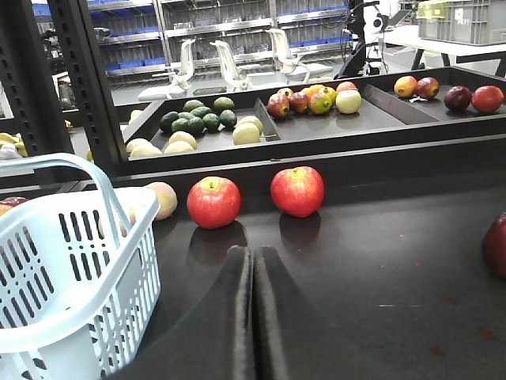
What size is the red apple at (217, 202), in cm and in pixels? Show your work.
Actual size ≈ 9.7 cm
Opposite edges: (186, 202), (240, 202)
Size in the image = 240 - 186 = 54 px
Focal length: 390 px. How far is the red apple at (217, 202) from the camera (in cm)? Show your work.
Depth = focal length * actual size / size in the image = 390 * 9.7 / 54 = 70.1 cm
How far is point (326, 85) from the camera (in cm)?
155.7
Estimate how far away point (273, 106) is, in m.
1.366
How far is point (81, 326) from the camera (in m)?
0.314
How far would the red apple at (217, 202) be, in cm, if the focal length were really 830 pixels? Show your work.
Depth = focal length * actual size / size in the image = 830 * 9.7 / 54 = 149.1 cm
